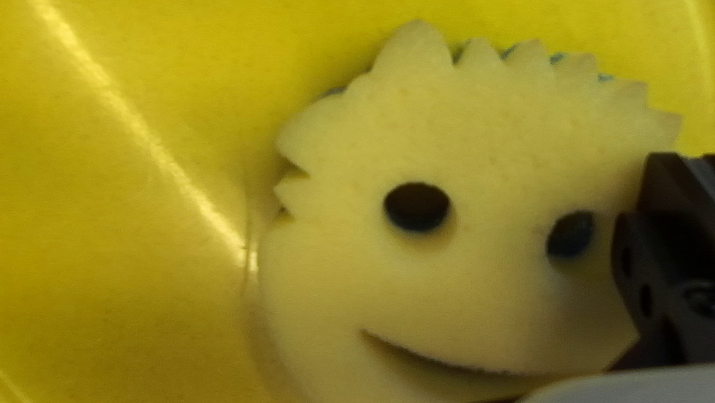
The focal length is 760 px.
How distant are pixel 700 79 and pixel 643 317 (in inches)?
3.52

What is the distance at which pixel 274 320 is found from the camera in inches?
6.90

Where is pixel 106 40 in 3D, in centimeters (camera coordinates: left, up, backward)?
(6.3, 4.0, -19.4)

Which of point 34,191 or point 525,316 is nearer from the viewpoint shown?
point 525,316

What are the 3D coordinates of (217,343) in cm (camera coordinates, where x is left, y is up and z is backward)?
(3.9, -3.9, -21.1)

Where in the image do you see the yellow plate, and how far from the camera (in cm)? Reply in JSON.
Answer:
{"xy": [61, 169], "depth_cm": 20.1}

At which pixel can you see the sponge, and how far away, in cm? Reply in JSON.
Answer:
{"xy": [473, 296], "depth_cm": 16.8}

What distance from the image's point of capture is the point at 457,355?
170 mm

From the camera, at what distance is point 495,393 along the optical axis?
0.571 feet

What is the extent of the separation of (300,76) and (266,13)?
0.018 m

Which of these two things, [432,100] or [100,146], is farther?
[100,146]

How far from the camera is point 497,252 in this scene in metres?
0.165

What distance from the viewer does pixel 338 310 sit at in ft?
0.566

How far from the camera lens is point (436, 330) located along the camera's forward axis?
17.0 cm

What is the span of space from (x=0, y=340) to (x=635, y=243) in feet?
0.551

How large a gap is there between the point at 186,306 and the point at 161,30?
0.073m

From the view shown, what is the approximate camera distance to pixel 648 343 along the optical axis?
0.362 feet

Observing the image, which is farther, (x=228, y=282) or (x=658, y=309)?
(x=228, y=282)

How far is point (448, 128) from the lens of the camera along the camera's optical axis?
162 mm
